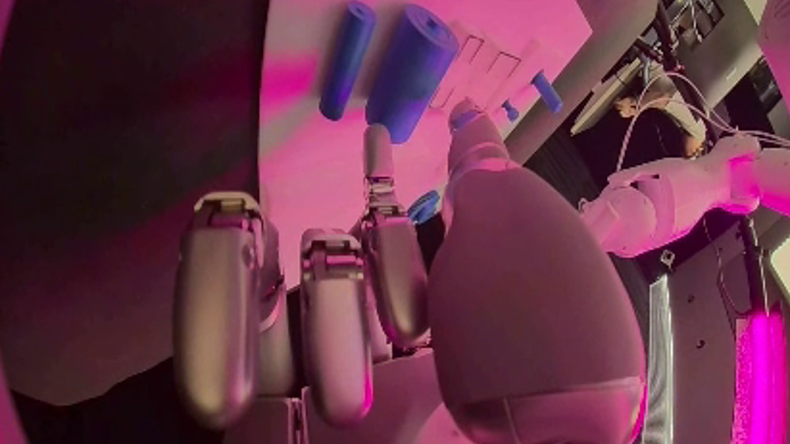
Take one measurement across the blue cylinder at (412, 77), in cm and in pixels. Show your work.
Actual size ≈ 2.8 cm
Endpoints: (383, 63), (435, 88)
Size in the image = √((435 - 383)² + (88 - 63)²) = 58 px
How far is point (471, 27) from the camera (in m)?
0.151
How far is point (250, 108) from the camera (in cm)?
10.5
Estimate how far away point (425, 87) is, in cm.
12.2
